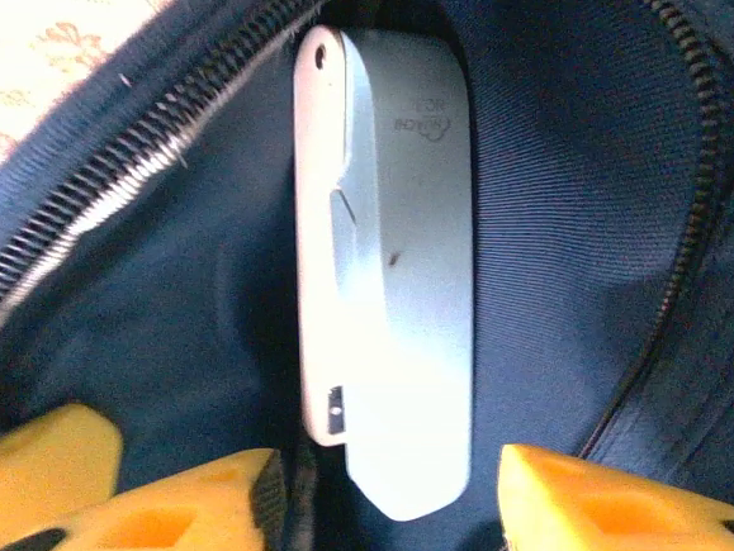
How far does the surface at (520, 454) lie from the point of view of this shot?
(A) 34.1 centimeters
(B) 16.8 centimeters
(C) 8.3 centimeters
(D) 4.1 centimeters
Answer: (C) 8.3 centimeters
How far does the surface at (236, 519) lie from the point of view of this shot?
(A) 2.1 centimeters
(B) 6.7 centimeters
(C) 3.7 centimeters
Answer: (B) 6.7 centimeters
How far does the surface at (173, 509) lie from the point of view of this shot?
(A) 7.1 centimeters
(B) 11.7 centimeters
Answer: (A) 7.1 centimeters
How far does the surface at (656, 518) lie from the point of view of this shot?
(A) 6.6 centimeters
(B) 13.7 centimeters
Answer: (A) 6.6 centimeters
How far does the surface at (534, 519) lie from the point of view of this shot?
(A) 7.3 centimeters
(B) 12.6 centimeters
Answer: (A) 7.3 centimeters
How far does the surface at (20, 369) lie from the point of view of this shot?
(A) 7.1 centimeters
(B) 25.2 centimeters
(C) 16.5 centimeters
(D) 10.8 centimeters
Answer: (D) 10.8 centimeters
